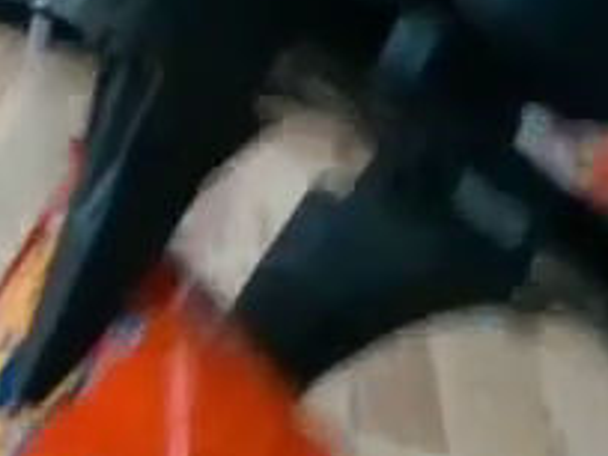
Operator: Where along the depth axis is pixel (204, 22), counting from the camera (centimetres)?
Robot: 15.8
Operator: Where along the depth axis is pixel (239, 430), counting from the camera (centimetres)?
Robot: 15.0
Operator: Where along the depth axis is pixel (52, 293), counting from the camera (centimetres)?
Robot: 17.2
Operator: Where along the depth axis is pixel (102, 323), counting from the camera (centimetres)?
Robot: 17.2
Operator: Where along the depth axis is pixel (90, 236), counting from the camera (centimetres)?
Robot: 16.7
